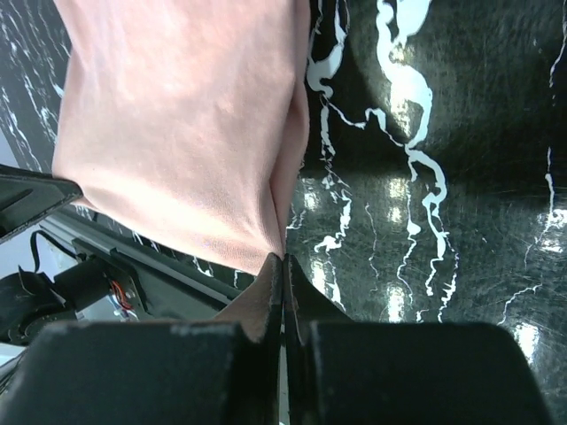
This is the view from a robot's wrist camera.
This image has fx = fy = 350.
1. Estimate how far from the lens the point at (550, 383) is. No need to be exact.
17 centimeters
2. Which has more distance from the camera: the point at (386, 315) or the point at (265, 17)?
the point at (386, 315)
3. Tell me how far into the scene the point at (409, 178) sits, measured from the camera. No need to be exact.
17 centimeters
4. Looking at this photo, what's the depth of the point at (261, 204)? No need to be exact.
17 centimeters
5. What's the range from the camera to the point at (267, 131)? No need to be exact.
17 centimeters
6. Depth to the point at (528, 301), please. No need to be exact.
16 centimeters
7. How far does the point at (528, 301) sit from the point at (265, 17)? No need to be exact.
18 centimeters
